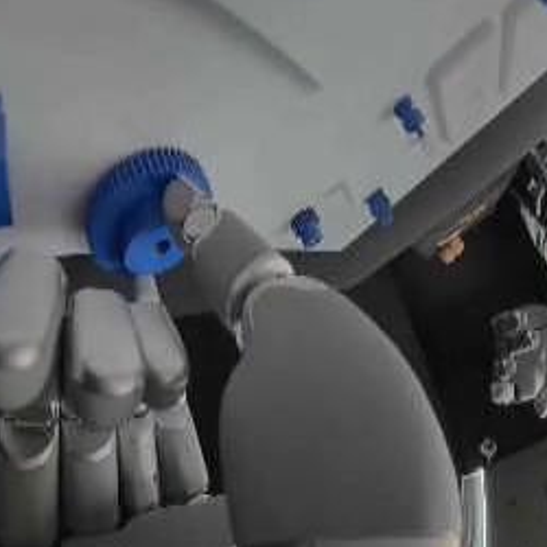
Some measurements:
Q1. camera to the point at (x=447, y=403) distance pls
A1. ~2.425 meters

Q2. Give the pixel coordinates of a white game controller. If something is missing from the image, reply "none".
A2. none

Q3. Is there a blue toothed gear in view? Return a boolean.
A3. true

